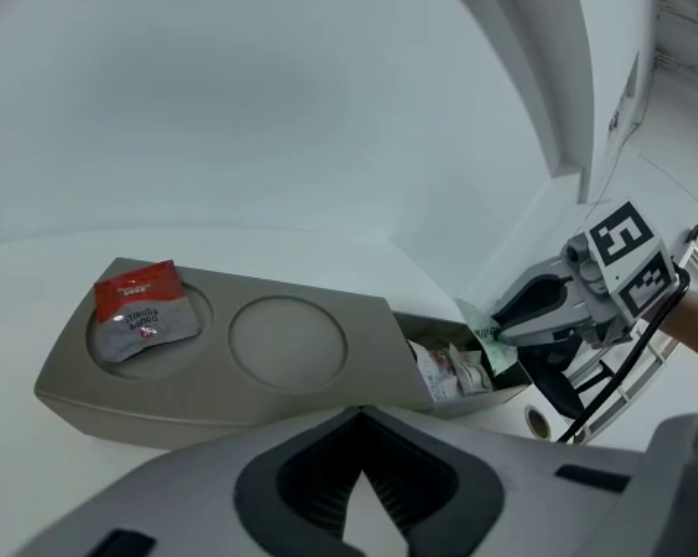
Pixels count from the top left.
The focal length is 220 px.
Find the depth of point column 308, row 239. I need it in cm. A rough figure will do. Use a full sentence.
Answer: The estimated depth of point column 308, row 239 from the camera is 42 cm.
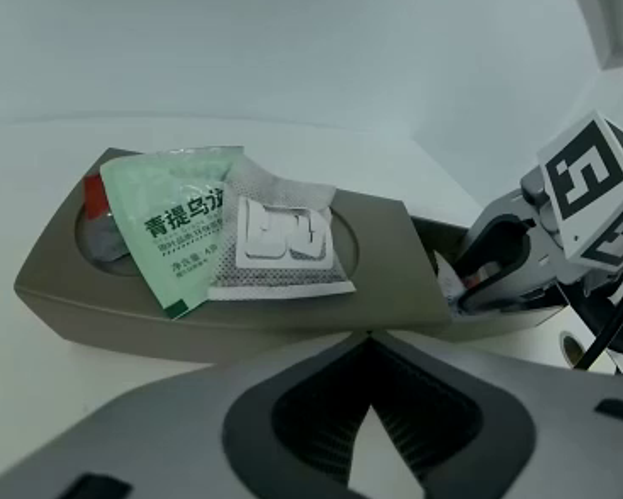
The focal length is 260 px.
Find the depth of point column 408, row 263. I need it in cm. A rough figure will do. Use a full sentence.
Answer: The estimated depth of point column 408, row 263 from the camera is 17 cm.
